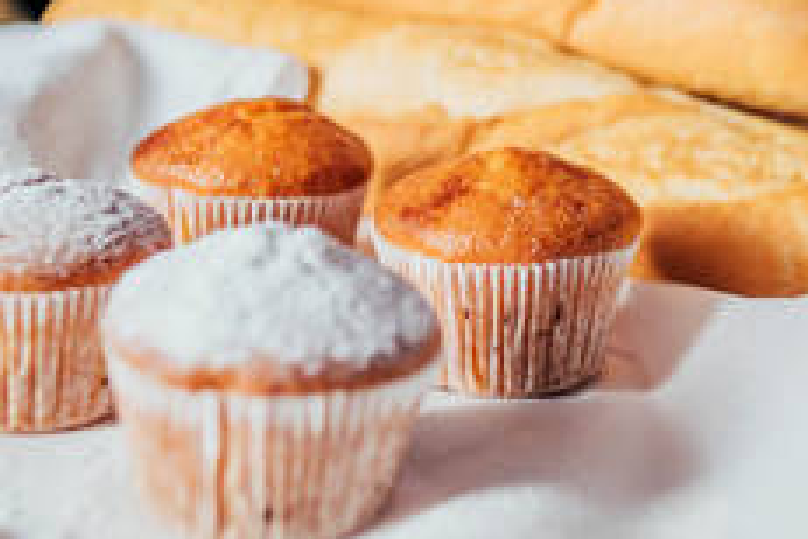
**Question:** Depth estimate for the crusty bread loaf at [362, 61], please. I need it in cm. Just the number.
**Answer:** 70.5

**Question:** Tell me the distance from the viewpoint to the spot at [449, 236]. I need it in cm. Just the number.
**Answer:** 58.2

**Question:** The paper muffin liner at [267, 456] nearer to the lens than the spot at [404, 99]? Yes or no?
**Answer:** yes

